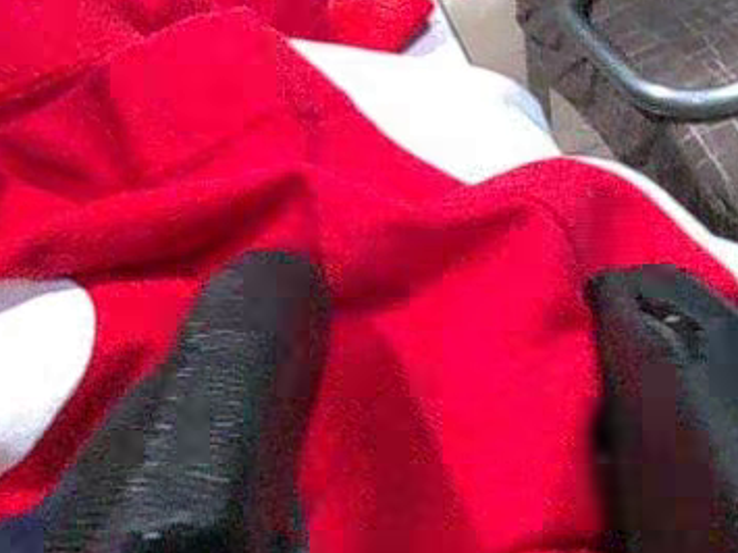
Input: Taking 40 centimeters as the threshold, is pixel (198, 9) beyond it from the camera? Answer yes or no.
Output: No
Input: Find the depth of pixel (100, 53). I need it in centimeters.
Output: Approximately 12.4 centimeters
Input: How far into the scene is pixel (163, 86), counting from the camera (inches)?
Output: Approximately 4.8 inches
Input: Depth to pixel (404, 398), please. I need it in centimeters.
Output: Approximately 9.8 centimeters
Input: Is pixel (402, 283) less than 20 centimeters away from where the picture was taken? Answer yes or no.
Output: Yes
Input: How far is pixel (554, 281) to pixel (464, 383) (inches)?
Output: Approximately 0.6 inches
